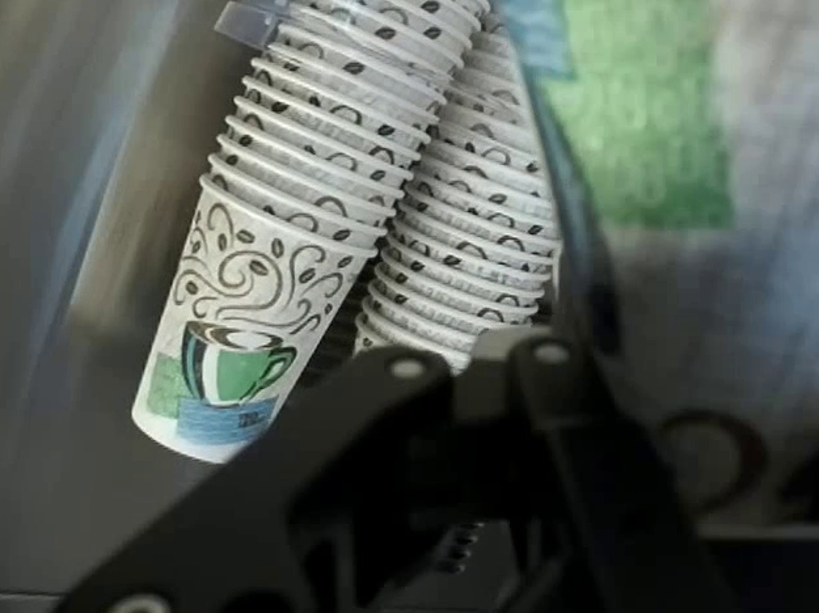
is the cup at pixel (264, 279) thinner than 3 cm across No
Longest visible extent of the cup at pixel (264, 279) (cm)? 11.3 cm
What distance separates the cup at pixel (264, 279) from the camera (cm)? 41.1 cm
